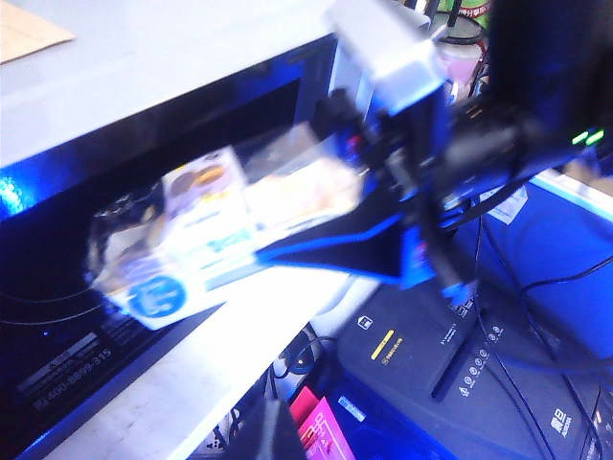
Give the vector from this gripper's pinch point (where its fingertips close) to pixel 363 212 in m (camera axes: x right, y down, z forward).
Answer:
(0.034, -0.047, 0.124)

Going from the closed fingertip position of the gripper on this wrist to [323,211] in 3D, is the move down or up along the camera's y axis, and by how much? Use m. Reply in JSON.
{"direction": "up", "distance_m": 0.048}

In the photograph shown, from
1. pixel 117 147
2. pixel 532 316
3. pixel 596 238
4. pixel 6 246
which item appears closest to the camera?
pixel 117 147

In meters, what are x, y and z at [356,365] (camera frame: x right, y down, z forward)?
(0.067, 0.213, 0.688)

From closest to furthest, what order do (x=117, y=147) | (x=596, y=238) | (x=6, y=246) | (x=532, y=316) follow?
(x=117, y=147) < (x=6, y=246) < (x=596, y=238) < (x=532, y=316)

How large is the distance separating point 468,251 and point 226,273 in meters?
0.700

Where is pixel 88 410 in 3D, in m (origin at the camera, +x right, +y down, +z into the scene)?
(-0.171, 0.136, 0.331)

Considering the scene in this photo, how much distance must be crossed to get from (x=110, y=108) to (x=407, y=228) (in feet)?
0.493

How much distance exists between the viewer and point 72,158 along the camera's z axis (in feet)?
0.628

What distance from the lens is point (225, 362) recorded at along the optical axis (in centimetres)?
41.5

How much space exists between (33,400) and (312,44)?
317mm

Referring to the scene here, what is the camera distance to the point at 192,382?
0.395 metres

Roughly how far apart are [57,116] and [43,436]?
228 millimetres

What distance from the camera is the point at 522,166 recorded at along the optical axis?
24.7 centimetres

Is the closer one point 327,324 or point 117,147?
point 117,147

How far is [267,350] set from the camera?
17.12 inches

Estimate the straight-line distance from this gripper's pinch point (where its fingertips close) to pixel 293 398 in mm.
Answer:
640

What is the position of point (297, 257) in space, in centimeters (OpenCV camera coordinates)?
(-0.9, 1.4, 23.2)

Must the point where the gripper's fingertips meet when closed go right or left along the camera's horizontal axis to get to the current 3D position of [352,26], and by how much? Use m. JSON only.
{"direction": "right", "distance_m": 0.025}

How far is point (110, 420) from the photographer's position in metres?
0.362

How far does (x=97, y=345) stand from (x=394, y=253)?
25.0cm

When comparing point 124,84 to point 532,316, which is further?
point 532,316

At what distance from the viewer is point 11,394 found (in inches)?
12.07

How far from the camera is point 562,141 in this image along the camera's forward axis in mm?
245

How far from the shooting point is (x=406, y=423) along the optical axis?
2.141ft

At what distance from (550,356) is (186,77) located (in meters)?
0.771

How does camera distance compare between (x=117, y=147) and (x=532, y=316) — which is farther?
(x=532, y=316)
